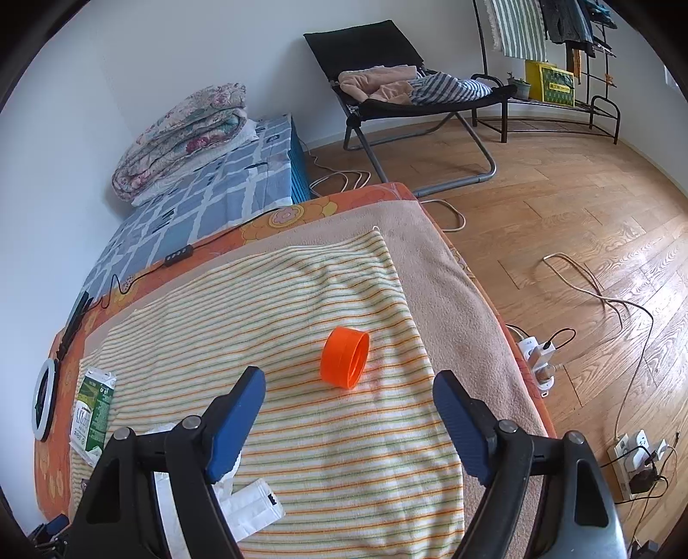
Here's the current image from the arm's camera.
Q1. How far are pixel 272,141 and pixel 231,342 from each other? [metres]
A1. Close to 0.881 m.

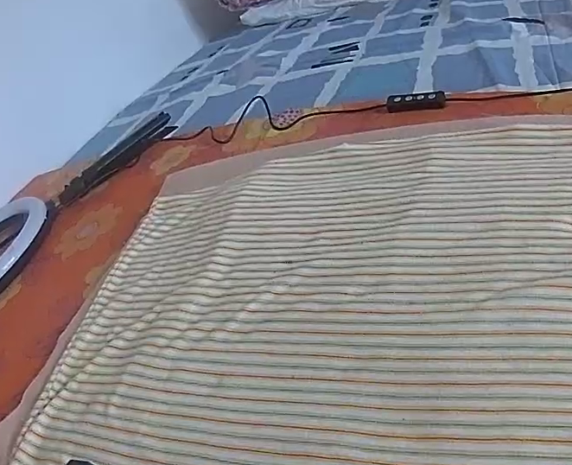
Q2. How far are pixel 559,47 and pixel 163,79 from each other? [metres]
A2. Close to 0.977 m.

